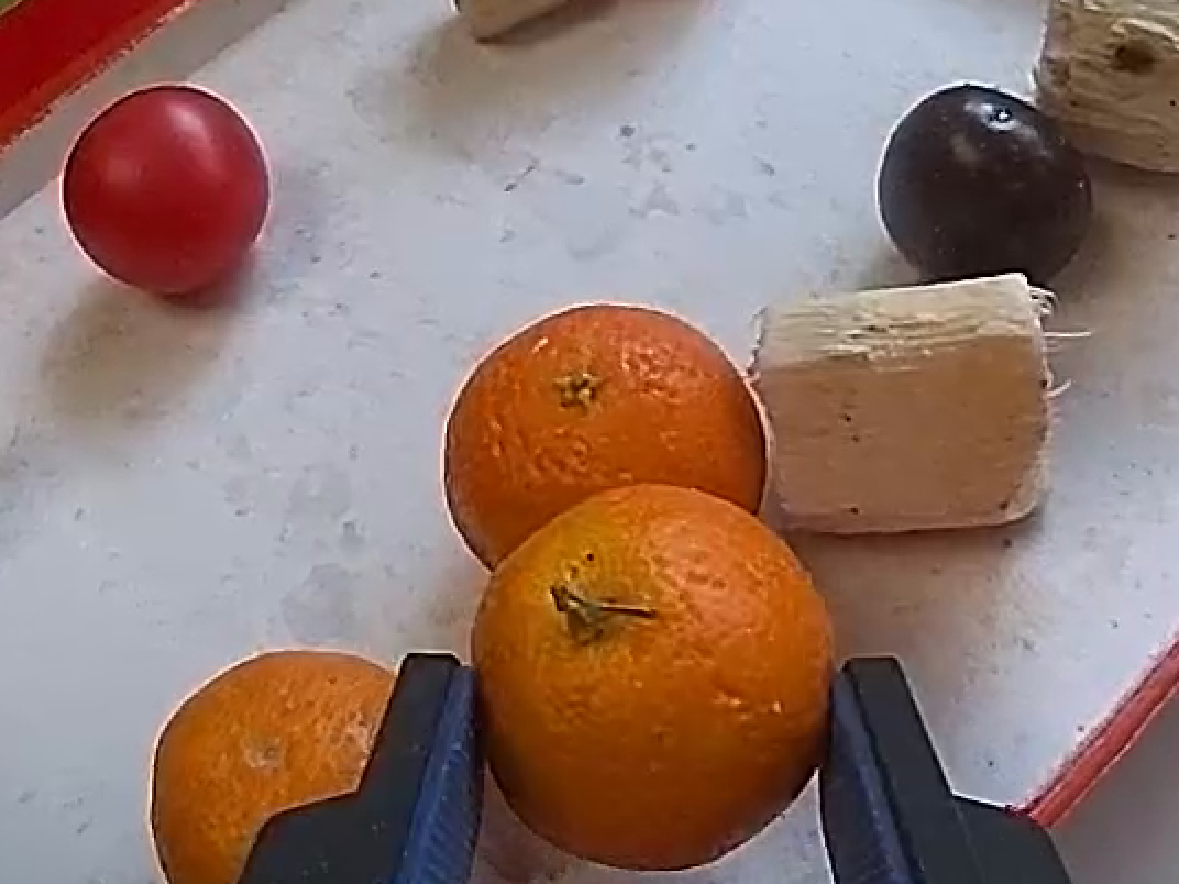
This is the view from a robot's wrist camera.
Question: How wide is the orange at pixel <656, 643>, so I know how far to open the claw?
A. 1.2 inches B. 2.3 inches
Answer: A

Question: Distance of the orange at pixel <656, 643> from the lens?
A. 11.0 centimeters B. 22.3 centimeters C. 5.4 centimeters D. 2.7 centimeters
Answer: A

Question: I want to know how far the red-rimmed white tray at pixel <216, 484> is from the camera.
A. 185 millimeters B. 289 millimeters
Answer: A

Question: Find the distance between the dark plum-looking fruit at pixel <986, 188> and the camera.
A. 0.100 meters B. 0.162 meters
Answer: B

